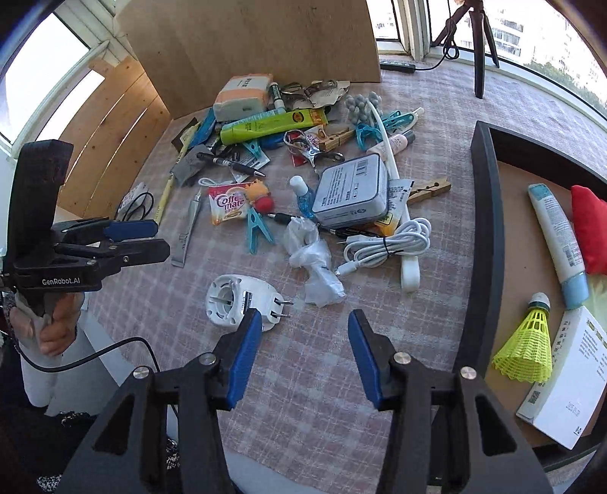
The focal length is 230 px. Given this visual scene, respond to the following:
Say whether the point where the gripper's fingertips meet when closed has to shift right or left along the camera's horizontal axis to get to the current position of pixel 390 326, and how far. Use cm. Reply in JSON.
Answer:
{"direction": "right", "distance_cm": 7.4}

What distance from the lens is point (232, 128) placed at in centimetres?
28.4

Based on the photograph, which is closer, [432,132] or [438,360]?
[438,360]

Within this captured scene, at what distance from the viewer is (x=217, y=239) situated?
0.282m

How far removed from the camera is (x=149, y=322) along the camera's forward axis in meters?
0.280

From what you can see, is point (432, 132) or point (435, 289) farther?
point (432, 132)

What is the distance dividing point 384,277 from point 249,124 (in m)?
0.269

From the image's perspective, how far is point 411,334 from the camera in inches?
7.01

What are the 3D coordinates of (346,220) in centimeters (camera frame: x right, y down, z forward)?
(3.7, -2.8, 20.1)

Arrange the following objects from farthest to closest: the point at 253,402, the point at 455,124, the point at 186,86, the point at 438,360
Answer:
the point at 186,86 → the point at 455,124 → the point at 253,402 → the point at 438,360

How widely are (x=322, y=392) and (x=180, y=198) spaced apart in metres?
0.348

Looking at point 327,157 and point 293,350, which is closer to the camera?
point 293,350

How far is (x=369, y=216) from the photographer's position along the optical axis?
7.41 inches

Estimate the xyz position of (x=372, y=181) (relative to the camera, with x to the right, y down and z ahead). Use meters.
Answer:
(0.057, -0.059, 0.183)

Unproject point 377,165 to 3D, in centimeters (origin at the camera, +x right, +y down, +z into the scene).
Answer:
(6.5, -7.8, 19.1)

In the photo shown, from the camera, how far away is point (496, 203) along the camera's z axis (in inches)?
5.60

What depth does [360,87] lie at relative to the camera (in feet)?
0.991

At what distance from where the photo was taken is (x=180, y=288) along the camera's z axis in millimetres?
277

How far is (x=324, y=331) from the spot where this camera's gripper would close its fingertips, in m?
0.084

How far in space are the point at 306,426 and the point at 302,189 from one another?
0.223 meters

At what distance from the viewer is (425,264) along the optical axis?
7.58 inches

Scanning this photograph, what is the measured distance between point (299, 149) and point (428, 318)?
22.8 cm

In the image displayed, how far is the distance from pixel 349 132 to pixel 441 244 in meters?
0.171

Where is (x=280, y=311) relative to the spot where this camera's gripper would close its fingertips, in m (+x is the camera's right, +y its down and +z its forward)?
(-0.023, 0.016, 0.079)

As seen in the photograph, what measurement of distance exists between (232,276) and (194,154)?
274 millimetres

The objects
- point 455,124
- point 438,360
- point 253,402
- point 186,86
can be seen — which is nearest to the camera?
point 438,360

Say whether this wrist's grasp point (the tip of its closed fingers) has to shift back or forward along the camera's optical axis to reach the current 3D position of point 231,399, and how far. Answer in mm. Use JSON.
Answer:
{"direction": "back", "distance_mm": 68}
